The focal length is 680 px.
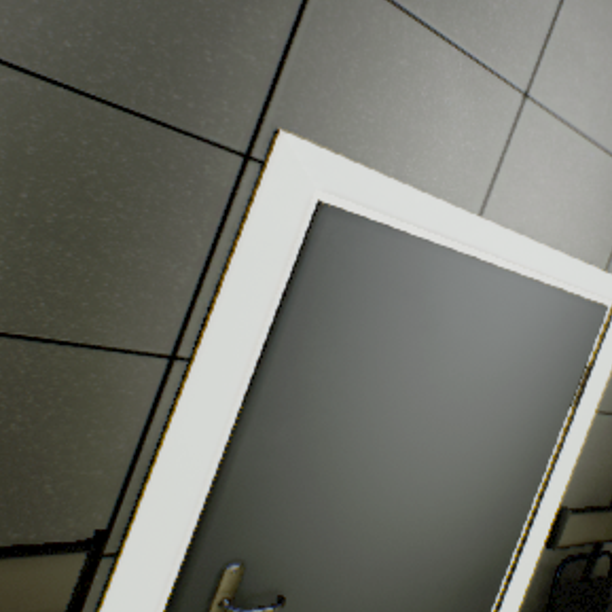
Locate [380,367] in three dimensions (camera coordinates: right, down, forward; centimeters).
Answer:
(23, 17, 199)

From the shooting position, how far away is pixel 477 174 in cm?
196

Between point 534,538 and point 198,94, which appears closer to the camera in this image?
point 198,94

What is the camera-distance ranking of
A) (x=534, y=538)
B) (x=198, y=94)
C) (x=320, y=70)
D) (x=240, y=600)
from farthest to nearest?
(x=534, y=538) → (x=240, y=600) → (x=320, y=70) → (x=198, y=94)

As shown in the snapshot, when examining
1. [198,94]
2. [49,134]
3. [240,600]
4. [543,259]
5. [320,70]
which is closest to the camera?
[49,134]

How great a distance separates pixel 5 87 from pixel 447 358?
1.42 m

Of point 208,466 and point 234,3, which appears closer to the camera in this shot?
point 234,3

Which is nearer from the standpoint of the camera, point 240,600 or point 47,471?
point 47,471

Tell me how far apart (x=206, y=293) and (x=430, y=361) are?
80 centimetres

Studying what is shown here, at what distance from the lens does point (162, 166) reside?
4.83ft

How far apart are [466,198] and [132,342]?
1019mm

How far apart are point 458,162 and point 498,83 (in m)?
0.27

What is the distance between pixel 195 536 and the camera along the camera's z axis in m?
1.84

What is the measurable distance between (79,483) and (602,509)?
93.3 inches

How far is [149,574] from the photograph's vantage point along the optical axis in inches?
70.5

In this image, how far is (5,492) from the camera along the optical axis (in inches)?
61.3

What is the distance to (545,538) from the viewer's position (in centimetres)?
285

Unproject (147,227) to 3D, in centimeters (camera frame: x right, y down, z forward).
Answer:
(-32, -17, 150)

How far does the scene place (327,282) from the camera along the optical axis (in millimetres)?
1784

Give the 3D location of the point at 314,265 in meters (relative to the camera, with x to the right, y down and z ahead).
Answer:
(0.03, -0.11, 1.74)

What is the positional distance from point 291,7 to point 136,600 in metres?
1.44

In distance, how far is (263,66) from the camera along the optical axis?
59.2 inches

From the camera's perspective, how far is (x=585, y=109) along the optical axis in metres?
2.13
